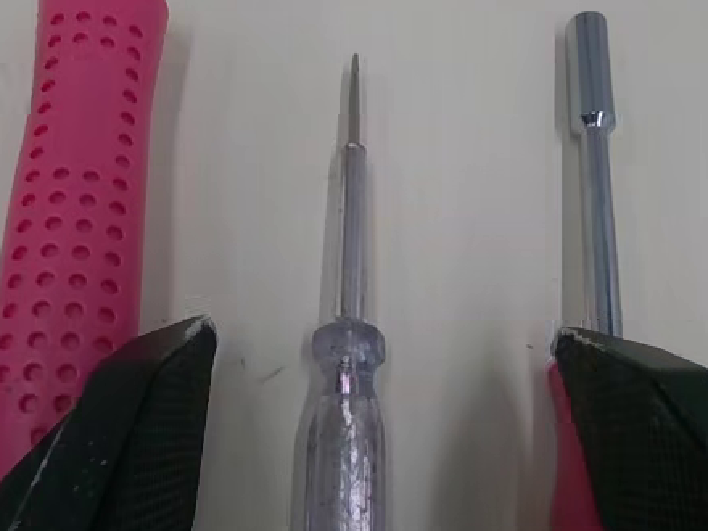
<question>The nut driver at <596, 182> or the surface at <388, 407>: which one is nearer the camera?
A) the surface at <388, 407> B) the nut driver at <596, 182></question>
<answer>A)</answer>
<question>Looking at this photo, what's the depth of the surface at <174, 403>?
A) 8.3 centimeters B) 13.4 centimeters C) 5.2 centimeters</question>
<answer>A)</answer>
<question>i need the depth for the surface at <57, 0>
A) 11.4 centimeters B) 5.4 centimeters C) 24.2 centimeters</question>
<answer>A)</answer>
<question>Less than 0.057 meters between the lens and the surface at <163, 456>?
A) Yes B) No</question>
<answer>B)</answer>
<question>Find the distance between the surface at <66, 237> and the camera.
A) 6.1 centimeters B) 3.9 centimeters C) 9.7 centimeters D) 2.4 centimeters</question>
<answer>C)</answer>
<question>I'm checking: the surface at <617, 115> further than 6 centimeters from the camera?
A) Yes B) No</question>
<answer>A)</answer>
